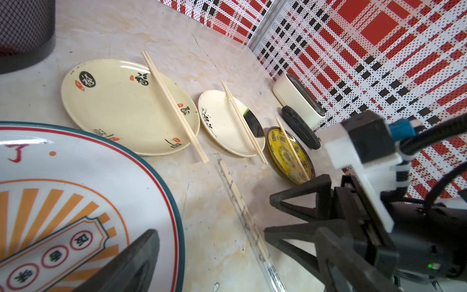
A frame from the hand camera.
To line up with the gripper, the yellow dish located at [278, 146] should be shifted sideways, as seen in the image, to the left.
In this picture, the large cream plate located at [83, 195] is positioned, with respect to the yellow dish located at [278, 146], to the left.
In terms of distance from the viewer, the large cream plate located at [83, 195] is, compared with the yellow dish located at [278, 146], closer.
